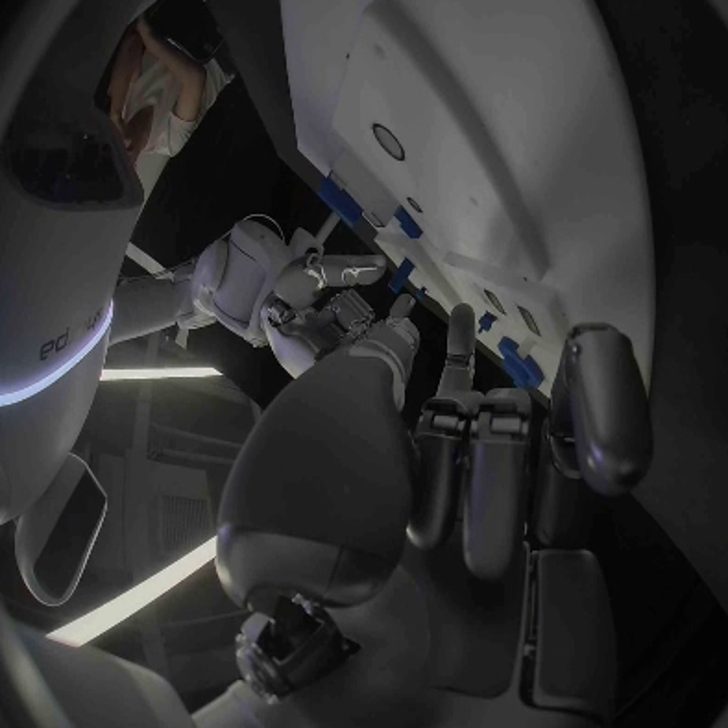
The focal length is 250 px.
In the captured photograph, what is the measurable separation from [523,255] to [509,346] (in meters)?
0.16

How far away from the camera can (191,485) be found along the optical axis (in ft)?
5.34

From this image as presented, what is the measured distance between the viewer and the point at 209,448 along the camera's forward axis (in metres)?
1.93

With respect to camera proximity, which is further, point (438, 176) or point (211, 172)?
point (211, 172)

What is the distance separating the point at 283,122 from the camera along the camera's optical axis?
26.4 centimetres

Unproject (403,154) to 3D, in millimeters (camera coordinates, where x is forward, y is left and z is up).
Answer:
(107, -18, 85)

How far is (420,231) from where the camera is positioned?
8.69 inches

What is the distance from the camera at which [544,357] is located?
0.595ft

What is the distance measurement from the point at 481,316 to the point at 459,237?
119mm

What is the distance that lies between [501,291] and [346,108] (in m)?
0.13

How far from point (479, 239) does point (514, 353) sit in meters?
0.15

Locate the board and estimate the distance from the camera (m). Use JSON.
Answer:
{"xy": [505, 128], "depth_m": 0.056}

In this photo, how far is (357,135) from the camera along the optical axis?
126mm

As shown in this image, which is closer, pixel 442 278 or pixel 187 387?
pixel 442 278

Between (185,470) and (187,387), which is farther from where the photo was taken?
(187,387)

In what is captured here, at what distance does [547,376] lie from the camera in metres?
0.21

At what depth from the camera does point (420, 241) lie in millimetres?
243

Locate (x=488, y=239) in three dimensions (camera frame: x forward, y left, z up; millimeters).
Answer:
(107, -60, 50)
